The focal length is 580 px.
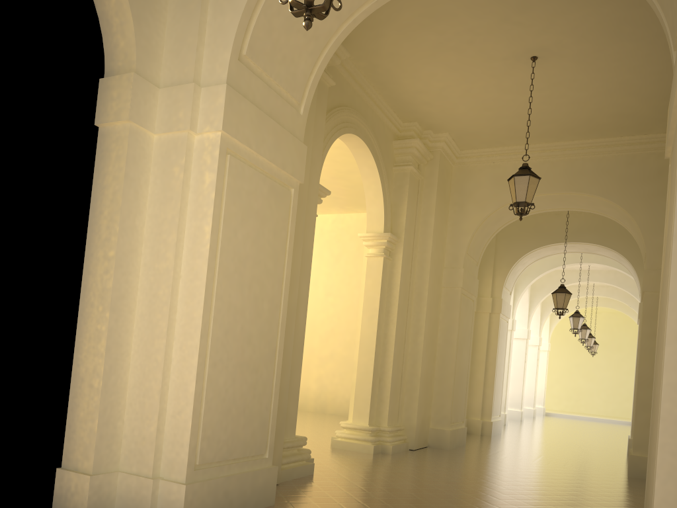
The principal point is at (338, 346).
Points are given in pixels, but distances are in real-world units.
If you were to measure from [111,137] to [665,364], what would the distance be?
4847 millimetres

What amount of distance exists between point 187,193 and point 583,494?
714cm

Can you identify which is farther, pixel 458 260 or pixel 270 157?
pixel 458 260

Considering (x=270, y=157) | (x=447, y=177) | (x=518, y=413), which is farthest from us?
(x=518, y=413)

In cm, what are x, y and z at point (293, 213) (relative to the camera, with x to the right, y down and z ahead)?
(-49, -147, 640)

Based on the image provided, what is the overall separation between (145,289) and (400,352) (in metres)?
7.25

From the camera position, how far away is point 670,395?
3504 millimetres

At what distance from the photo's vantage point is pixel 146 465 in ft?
17.0

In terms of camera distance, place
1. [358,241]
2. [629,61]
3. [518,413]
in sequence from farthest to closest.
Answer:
[518,413] → [358,241] → [629,61]

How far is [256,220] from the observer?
5.79 m

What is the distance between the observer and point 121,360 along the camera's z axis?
17.3ft

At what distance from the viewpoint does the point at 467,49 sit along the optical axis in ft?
29.2

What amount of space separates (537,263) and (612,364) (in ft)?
56.8

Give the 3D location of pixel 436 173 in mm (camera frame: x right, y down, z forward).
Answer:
(2056, -3642, 12210)

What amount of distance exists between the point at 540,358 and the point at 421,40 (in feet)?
85.2

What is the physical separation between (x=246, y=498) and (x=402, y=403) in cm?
658

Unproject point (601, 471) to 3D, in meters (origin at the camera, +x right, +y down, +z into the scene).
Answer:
(5.19, 2.47, 11.41)

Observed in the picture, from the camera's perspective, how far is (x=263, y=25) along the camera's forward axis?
5.47m

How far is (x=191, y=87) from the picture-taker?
5229 mm

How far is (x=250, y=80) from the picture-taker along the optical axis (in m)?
5.52

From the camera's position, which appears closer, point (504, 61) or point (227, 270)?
point (227, 270)

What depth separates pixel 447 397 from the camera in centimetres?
1276

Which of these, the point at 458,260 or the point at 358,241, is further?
the point at 358,241
